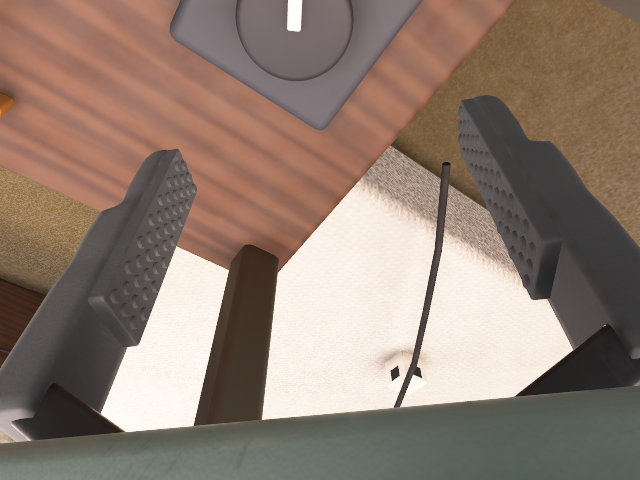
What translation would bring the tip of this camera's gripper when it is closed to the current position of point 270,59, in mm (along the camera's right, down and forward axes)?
(-30, -84, 143)

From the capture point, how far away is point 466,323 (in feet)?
4.007

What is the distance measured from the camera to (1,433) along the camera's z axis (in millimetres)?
2339

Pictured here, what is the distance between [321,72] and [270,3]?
4.9 centimetres

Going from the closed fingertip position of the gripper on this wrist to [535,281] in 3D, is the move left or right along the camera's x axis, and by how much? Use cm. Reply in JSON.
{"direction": "right", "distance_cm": 4.0}

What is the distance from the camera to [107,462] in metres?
0.043

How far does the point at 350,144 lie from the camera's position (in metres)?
0.359

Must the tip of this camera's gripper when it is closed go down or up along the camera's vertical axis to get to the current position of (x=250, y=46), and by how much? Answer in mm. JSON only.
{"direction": "up", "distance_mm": 90}

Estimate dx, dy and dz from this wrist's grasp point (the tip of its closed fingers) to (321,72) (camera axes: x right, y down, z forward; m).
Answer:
(0.001, -0.078, 0.149)

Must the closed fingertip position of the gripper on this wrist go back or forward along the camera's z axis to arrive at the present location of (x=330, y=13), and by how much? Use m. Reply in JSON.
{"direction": "forward", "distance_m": 0.126}

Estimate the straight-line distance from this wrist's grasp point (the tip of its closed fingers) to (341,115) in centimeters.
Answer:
22.3

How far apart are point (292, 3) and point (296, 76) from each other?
0.043 metres

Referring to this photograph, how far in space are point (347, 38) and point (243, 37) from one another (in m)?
0.062

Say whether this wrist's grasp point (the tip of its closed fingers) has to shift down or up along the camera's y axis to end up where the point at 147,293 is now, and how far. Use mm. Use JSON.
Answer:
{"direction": "down", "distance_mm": 39}

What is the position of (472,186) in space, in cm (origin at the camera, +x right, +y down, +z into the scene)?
(45.7, -16.0, 133.7)

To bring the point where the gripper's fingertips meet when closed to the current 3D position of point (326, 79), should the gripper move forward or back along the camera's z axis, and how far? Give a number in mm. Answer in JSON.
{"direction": "forward", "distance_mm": 184}

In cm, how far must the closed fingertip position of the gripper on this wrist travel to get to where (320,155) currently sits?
23.8

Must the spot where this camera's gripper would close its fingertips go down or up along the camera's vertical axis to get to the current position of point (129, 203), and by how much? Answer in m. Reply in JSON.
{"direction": "down", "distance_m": 0.018}

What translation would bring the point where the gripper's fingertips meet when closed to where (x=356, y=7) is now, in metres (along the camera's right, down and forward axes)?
(0.024, -0.122, 0.154)

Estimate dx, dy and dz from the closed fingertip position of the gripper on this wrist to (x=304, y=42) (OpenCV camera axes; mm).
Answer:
(-9, -92, 137)
